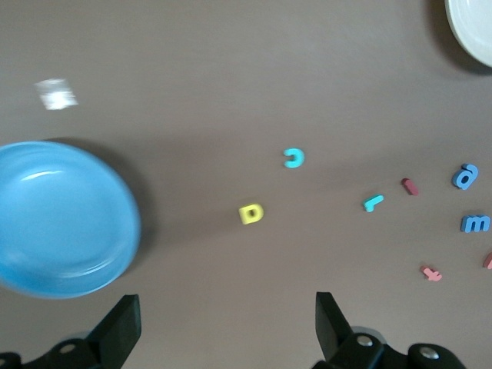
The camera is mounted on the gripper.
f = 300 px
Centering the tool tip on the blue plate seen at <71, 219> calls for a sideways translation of 212mm to the left.
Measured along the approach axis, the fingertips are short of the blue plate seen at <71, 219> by 207mm.
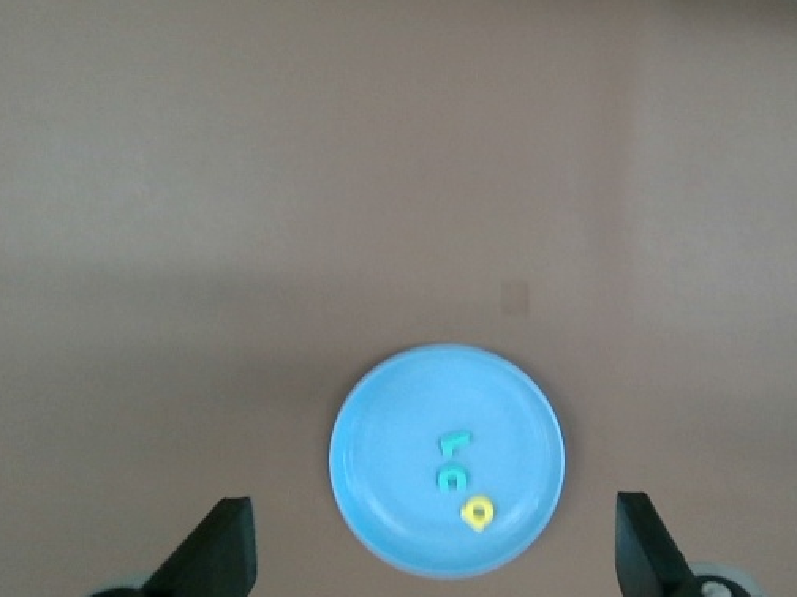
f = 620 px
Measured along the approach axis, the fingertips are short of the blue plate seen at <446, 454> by 358mm.
